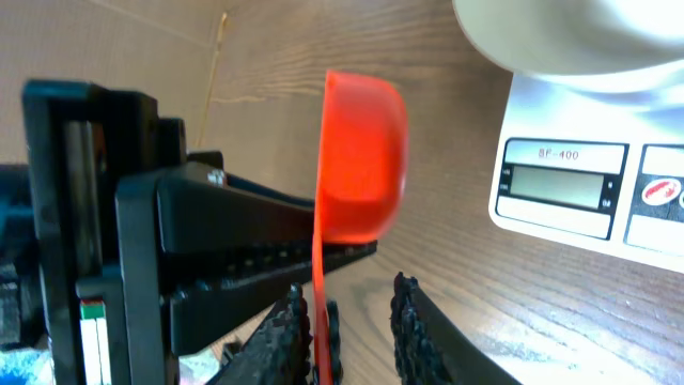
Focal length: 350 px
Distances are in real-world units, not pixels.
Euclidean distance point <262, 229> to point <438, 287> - 22cm
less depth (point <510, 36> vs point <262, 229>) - point <262, 229>
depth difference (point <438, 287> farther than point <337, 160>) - 18cm
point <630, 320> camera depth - 19cm
